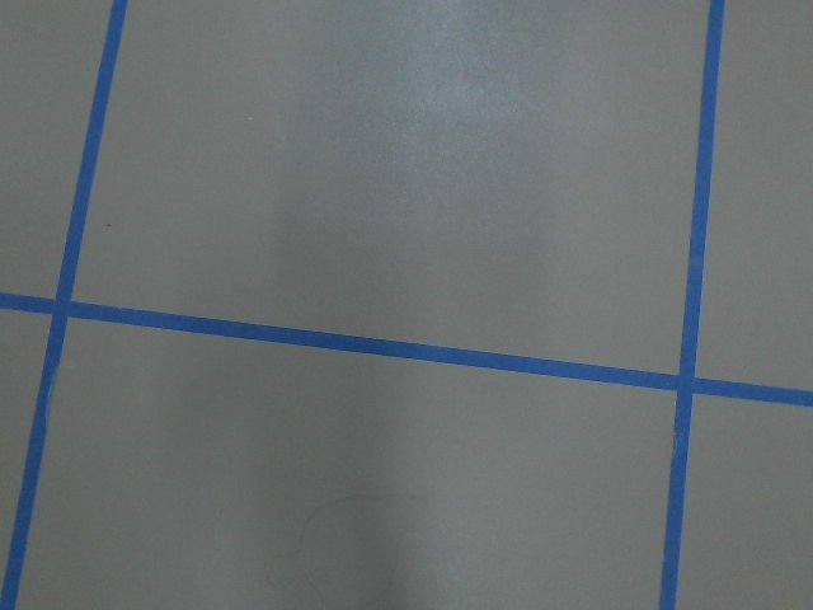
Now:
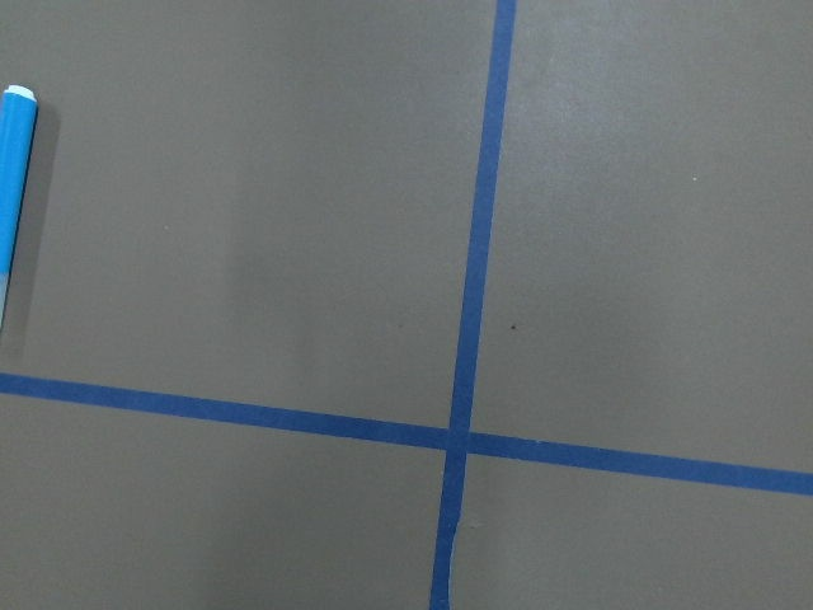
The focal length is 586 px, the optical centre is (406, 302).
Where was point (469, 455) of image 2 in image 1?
[69, 318]
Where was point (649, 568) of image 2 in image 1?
[194, 399]
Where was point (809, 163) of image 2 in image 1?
[335, 109]
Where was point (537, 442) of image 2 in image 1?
[120, 309]
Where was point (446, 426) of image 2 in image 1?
[53, 297]
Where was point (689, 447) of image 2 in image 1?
[229, 313]
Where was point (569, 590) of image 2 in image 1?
[135, 415]
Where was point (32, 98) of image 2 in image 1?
out of view
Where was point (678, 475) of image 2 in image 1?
[220, 333]
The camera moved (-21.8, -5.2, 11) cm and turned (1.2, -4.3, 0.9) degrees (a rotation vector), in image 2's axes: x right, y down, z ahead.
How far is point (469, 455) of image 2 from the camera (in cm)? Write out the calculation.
In image 1: (69, 318)
Lens distortion: small
Corrected for the turn = (69, 318) rotated by (-1.2, 4.3, -0.9) degrees = (125, 334)
Disparity in x = 125 - 469 = -344 px
Pixels from centre = 125 - 406 = -281 px
Depth = (focal length · move right - pixels from centre · move ahead) / disparity = (586 · (-21.8) - (-281) · 11) / (-344) = (-12774.8 - (-3091)) / (-344) = -9683.8 / (-344) = 28.2 cm
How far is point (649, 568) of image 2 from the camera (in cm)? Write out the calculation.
In image 1: (194, 399)
Lens distortion: small
Corrected for the turn = (194, 399) rotated by (-1.2, 4.3, -0.9) degrees = (243, 412)
Disparity in x = 243 - 649 = -406 px
Pixels from centre = 243 - 406 = -163 px
Depth = (focal length · move right - pixels from centre · move ahead) / disparity = (586 · (-21.8) - (-163) · 11) / (-406) = (-12774.8 - (-1793)) / (-406) = -10981.8 / (-406) = 27.0 cm
